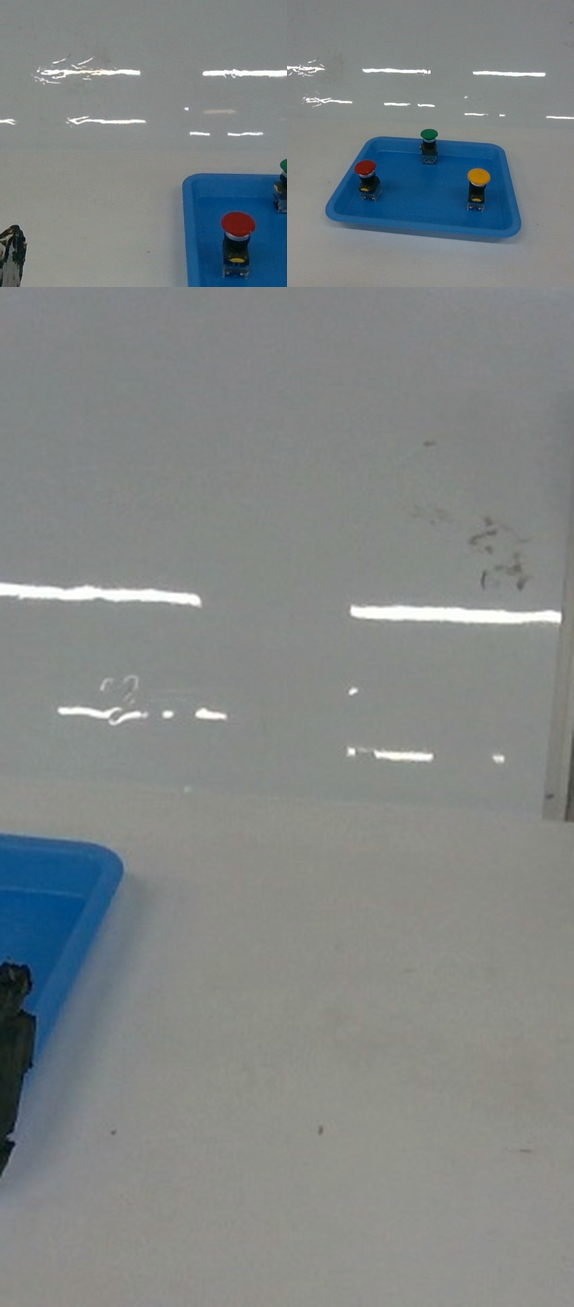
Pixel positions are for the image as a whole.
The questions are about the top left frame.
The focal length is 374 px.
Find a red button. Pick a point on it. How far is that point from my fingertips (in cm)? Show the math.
Where the fingertips would meet: at (180, 238), depth: about 10.0 cm
Red button: at (237, 225), depth: about 41.1 cm
Forward = object depth - fingertip depth = 41.1 - 10.0 = 31.1 cm
Right of the fingertips: about 9.0 cm
Down from the fingertips: about 5.6 cm
Total distance = sqrt(forward^2 + right^2 + down^2) = sqrt(31.1^2 + 9.0^2 + 5.6^2) = 32.9 cm
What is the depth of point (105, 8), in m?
0.708
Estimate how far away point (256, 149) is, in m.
0.732
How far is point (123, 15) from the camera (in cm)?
70.9
